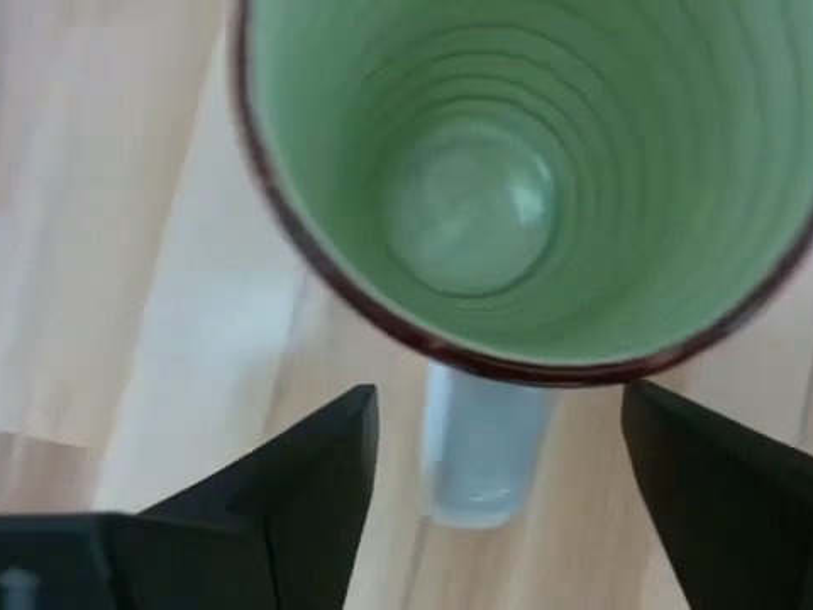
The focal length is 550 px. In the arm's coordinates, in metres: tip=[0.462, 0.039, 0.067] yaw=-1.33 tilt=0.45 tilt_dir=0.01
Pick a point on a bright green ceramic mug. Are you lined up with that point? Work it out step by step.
Bright green ceramic mug: at (549, 166)
Where the gripper would land: (459, 390)
Offset right in the picture ~ 0.025 m
Offset up in the picture ~ 0.067 m
Picture right, in the arm's axes = (cos(yaw), sin(yaw)) = (cos(-1.33), sin(-1.33)) = (0.238, -0.971)
Picture up, in the arm's axes = (-sin(yaw), cos(yaw)) = (0.971, 0.238)
Move = offset right * picture right + offset up * picture up = 0.025 * (0.238, -0.971) + 0.067 * (0.971, 0.238) = (0.071, -0.008) m
Goal = tip + move = (0.462, 0.039) + (0.071, -0.008) = (0.533, 0.031) m
Length of the move = sqrt(0.071**2 + (-0.008)**2) = 0.071 m
Lined up (within 0.02 m)? 0.071 >= 0.02, so no
